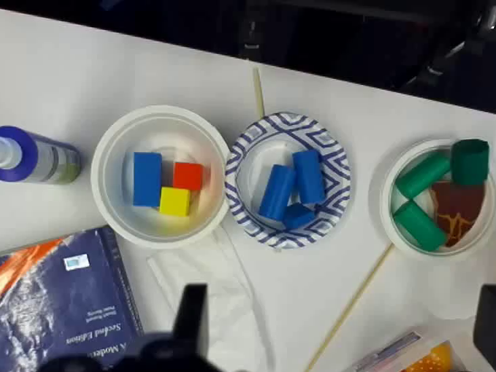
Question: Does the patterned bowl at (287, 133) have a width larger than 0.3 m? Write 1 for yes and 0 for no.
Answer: 0

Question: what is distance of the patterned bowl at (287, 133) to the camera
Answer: 0.585 m.

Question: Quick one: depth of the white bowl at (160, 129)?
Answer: 0.578 m.

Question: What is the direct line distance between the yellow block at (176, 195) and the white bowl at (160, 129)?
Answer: 0.080 m.

